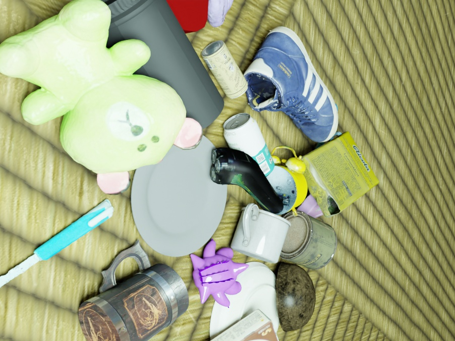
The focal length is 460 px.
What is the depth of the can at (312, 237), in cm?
83.0
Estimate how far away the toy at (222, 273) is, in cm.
69.0
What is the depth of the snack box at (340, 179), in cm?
85.5
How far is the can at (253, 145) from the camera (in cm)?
72.6
